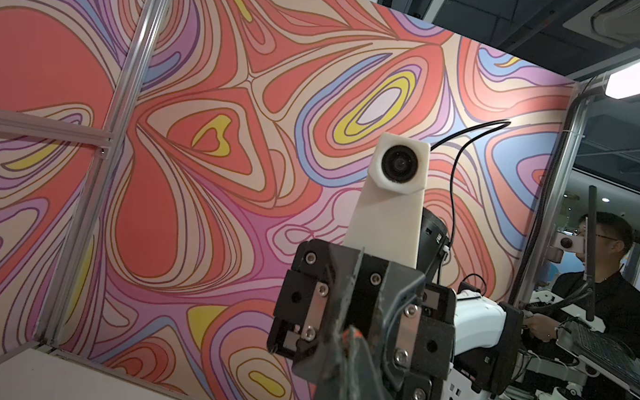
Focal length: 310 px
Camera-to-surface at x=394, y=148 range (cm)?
Roughly 19.1 cm from the viewpoint.

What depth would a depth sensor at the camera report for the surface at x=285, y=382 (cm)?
I'd estimate 78.1 cm.

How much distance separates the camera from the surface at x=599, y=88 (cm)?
Roughly 61.8 cm from the viewpoint.

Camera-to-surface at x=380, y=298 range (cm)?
Its depth is about 14.7 cm.

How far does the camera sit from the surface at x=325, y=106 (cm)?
That's 72.9 cm.

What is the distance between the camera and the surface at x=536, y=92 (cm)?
Maybe 69.7 cm.

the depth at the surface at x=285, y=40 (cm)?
About 72.6 cm.

